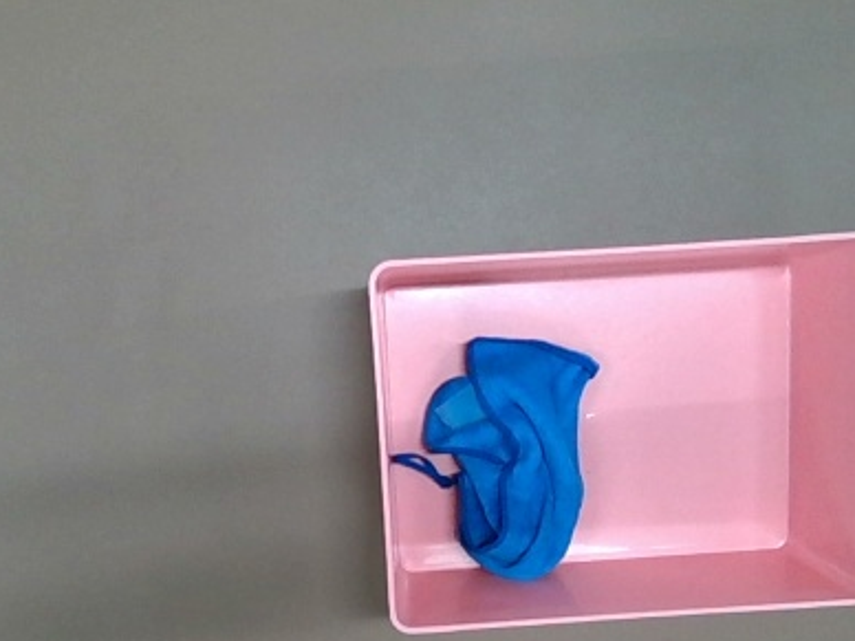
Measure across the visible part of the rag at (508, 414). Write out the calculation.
Physical size: about 16.2 cm
Edge pixels: (466, 550), (532, 340)
Apparent size = sqrt((532 - 466)^2 + (550 - 340)^2) = 220 px
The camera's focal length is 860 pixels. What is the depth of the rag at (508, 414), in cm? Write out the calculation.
Depth = focal length * physical size / apparent size = 860 * 16.2 / 220 = 63.3 cm
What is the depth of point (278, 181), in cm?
61.9
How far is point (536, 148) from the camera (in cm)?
61.5
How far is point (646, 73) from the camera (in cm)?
60.7
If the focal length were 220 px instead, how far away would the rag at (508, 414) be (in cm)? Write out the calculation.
Depth = focal length * physical size / apparent size = 220 * 16.2 / 220 = 16.2 cm
